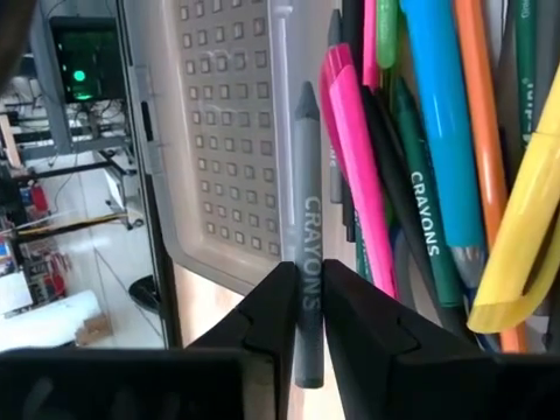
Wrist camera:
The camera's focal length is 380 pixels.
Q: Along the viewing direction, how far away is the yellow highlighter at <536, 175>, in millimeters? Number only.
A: 101
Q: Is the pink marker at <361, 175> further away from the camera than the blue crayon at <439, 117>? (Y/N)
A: Y
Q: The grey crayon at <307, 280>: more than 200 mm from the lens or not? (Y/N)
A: N
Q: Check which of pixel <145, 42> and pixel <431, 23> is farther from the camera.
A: pixel <145, 42>
